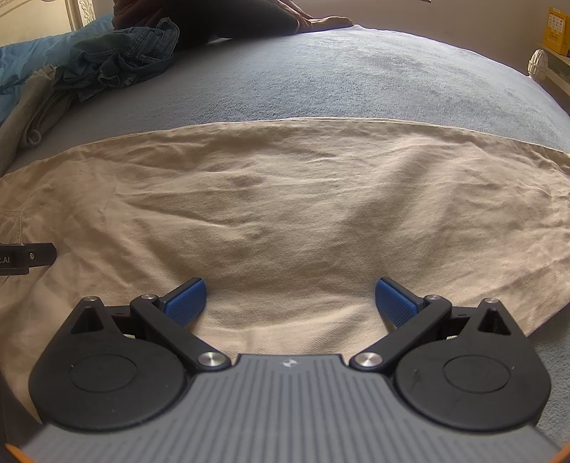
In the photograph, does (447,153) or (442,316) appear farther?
(447,153)

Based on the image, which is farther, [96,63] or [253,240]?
[96,63]

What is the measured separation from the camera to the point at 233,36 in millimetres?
486

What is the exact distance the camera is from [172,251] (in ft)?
0.529

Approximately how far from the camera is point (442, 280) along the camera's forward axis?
14.2 centimetres

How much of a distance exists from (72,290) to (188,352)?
16.8cm

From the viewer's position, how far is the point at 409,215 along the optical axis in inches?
6.46

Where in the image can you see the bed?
(321, 71)

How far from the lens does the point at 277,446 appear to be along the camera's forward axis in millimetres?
35

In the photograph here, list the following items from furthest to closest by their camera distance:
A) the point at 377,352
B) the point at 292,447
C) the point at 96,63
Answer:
the point at 96,63 → the point at 377,352 → the point at 292,447

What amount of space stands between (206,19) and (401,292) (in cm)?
65.0

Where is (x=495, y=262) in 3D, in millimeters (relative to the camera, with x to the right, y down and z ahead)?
(143, 23, 142)

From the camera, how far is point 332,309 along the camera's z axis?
0.133 meters

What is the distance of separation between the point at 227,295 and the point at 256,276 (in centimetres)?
2.1

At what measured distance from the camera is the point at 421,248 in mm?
152

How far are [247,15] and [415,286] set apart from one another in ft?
2.082

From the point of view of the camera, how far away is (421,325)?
0.233ft

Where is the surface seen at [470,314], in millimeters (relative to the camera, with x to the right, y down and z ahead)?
(65, 31, 76)
